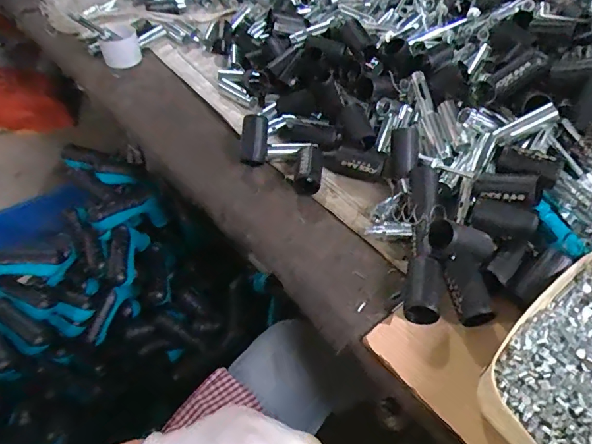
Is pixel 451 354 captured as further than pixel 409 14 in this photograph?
No

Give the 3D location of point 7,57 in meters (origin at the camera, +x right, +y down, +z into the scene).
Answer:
(-1.053, -0.601, 1.555)

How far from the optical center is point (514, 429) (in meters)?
0.312

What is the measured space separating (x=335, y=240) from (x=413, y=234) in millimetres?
88

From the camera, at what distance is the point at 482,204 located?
458mm

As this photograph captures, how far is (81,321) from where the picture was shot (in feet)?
2.238

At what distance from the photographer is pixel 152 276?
756mm

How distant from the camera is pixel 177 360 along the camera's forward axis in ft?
2.282

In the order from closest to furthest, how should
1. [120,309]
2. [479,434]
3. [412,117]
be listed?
1. [479,434]
2. [412,117]
3. [120,309]

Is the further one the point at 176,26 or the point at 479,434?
the point at 176,26

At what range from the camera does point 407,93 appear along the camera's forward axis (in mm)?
613

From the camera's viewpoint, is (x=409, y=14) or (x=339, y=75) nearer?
(x=339, y=75)

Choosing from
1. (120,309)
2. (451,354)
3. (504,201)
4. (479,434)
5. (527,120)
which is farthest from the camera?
(120,309)

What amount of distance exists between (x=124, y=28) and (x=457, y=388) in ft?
2.452

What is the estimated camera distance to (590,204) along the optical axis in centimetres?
45.3

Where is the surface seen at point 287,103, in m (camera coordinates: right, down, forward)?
(-0.012, -0.177, 0.633)

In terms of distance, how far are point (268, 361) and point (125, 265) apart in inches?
11.23

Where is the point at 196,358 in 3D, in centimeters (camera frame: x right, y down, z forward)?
(-15.7, 21.5, 67.3)

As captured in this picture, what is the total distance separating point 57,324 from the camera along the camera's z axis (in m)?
0.665

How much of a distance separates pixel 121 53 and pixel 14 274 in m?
0.402

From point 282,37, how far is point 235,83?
110 mm

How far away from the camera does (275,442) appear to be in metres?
0.272

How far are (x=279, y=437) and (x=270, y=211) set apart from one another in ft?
0.933
